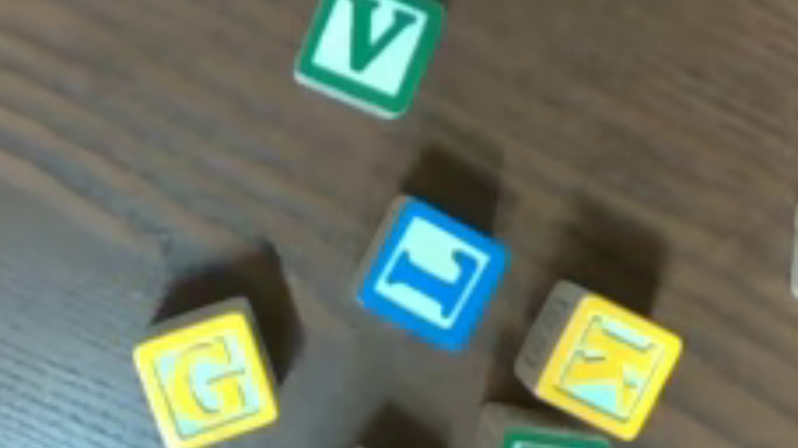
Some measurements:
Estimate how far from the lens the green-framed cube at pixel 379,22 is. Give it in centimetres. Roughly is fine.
Its depth is about 29 cm.
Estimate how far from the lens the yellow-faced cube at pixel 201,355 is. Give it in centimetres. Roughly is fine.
Its depth is about 29 cm.
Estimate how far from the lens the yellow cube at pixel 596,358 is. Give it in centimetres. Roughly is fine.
Its depth is about 30 cm.
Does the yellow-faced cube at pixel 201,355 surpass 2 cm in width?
Yes.
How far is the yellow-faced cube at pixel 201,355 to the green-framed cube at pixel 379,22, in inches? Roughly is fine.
It's about 4 in.
